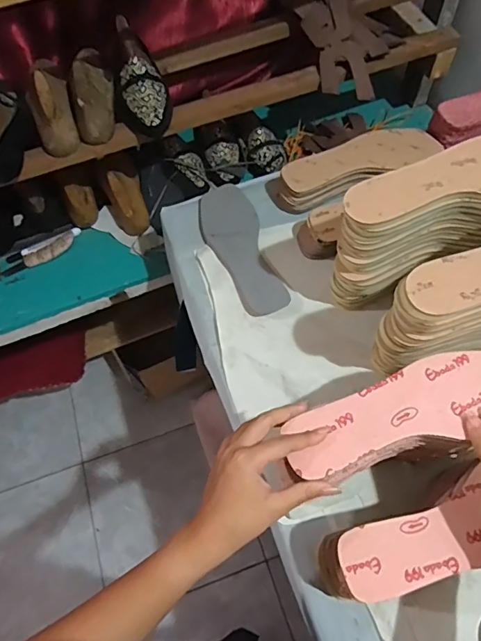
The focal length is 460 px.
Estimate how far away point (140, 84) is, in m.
0.732
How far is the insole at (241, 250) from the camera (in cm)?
69.5
